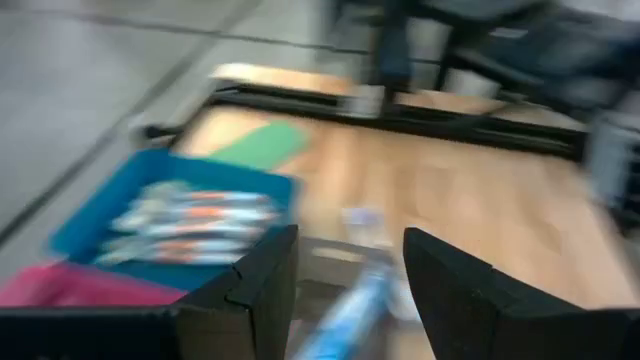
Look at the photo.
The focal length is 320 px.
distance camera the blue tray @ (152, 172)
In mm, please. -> 496
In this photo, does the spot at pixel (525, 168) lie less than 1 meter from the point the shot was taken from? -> Yes
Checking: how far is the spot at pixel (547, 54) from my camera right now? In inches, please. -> 27.6
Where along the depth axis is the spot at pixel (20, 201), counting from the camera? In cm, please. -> 154.7
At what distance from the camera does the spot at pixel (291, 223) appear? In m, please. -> 0.469
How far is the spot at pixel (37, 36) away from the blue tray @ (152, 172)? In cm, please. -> 332.3
